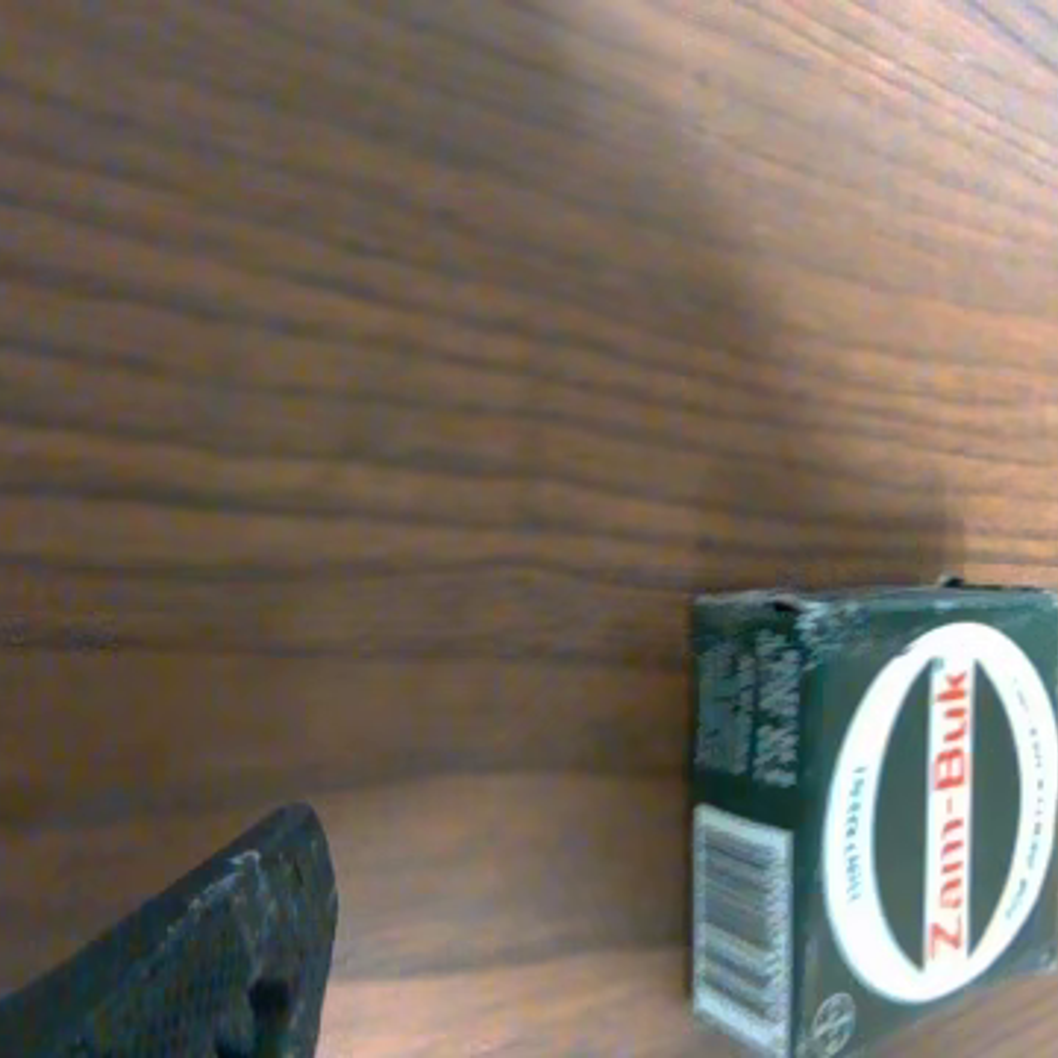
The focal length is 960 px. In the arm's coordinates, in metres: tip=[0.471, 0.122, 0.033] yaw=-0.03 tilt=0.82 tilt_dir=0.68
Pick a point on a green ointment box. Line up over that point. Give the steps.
Green ointment box: pixel (874, 792)
Going straight down, the gripper lands at: (496, 809)
Gap right in the picture ≈ 0.040 m
Gap up in the picture ≈ 0.002 m
Picture right, in the arm's axes = (cos(yaw), sin(yaw)) = (cos(-0.03), sin(-0.03)) = (1.000, -0.030)
Picture up, in the arm's axes = (-sin(yaw), cos(yaw)) = (0.030, 1.000)
Move = gap right × picture right + gap up × picture up = 0.040 × (1.000, -0.030) + 0.002 × (0.030, 1.000) = (0.040, 0.001) m
New position = tip + move = (0.471, 0.122) + (0.040, 0.001) = (0.511, 0.123) m
Length of the move = √(0.040² + 0.001²) = 0.040 m
Already lined up (within 0.02 m)? 0.040 ≥ 0.02, so no
